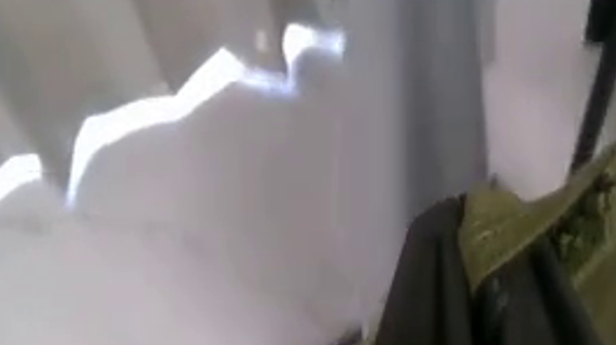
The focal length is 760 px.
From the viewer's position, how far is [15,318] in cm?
118.0

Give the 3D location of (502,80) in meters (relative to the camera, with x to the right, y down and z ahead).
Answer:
(0.357, -0.166, 1.362)

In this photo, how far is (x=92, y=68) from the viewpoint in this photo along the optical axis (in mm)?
1283

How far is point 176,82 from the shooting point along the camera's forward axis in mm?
1382

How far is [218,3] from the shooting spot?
51.31 inches

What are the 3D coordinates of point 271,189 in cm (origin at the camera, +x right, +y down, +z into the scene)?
(-5.4, 3.1, 127.3)

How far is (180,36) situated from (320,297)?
509mm

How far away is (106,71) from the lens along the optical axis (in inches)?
51.15

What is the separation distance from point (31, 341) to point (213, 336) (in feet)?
0.89

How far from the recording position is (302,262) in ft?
3.87

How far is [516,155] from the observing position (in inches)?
49.45

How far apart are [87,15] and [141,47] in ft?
0.36

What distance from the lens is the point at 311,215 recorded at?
1229mm

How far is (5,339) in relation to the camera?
1.16 meters

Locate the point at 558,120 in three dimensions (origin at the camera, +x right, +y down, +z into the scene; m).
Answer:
(0.440, -0.092, 1.293)
